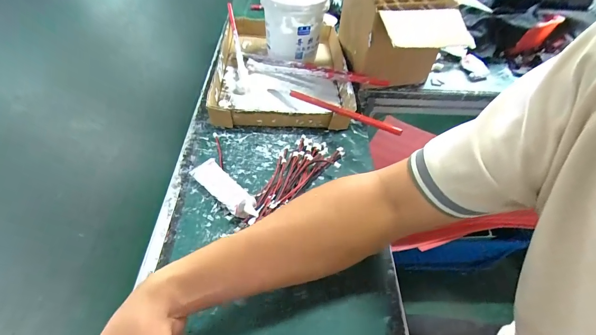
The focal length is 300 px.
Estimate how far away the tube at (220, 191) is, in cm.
39.1
